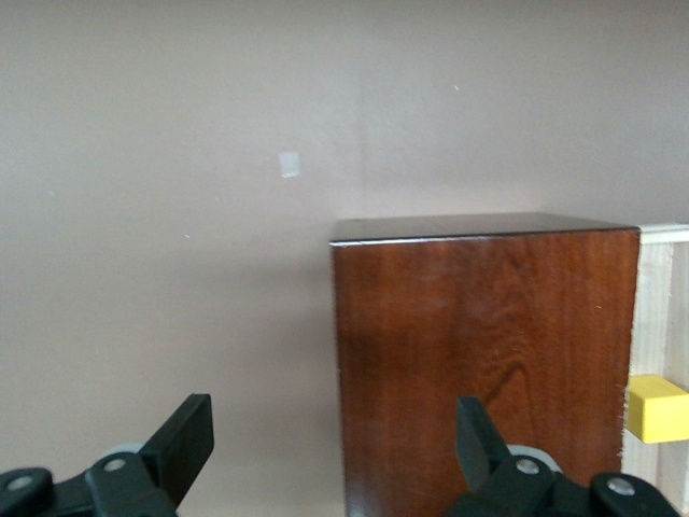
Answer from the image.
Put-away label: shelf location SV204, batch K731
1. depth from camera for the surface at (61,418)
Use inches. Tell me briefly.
Approximately 23.6 in.
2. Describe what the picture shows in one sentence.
Two black gripper fingers are in front of a reddish-brown wooden cabinet-like object, with a yellow block to its right and a plain pale wall behind.
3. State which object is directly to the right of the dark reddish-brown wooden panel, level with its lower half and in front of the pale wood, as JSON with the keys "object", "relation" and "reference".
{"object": "yellow block", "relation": "right of", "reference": "dark reddish-brown wooden panel"}
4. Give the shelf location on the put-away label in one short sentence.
The shelf location is SV204.
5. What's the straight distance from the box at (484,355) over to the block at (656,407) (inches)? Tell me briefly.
Roughly 8.0 in in a straight line.
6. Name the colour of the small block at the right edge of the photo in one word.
Yellow
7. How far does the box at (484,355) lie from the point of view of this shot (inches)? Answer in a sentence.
That's 14.1 in.
